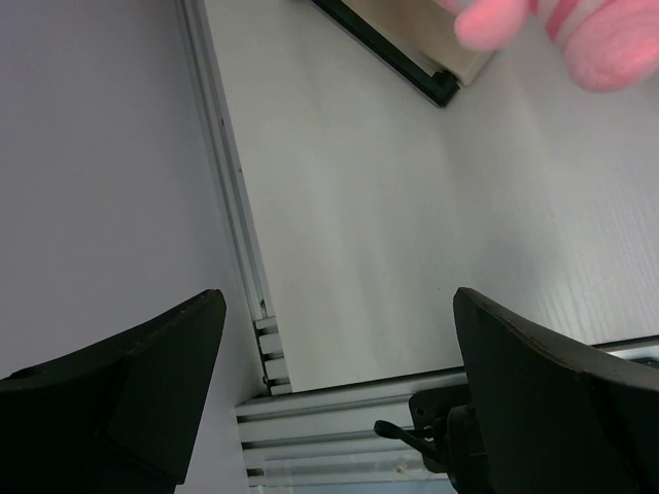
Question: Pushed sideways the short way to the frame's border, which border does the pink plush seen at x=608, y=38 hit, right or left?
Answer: right

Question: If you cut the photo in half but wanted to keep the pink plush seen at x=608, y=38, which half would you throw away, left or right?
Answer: left

